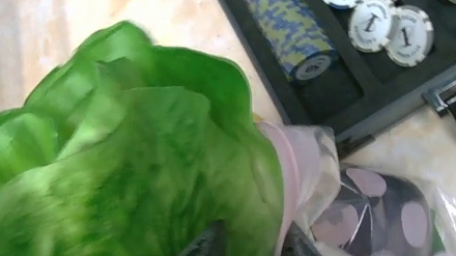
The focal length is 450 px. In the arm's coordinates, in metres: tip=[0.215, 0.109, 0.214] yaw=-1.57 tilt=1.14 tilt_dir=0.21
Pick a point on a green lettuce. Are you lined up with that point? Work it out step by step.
Green lettuce: at (130, 157)
Where the gripper would land if it went straight down: (251, 227)
Gap right in the image ~ -0.012 m
Gap up in the image ~ 0.014 m
Image right, in the arm's axes = (cos(yaw), sin(yaw)) = (cos(-1.57), sin(-1.57)) = (0.001, -1.000)
Image up, in the arm's axes = (-sin(yaw), cos(yaw)) = (1.000, 0.001)
Move = gap right * image right + gap up * image up = -0.012 * (0.001, -1.000) + 0.014 * (1.000, 0.001) = (0.014, 0.012) m
Goal = tip + move = (0.215, 0.109) + (0.014, 0.012) = (0.229, 0.121) m
Distance to move = sqrt(0.014**2 + 0.012**2) = 0.018 m
Lined up (within 0.02 m)? 0.018 < 0.02, so yes
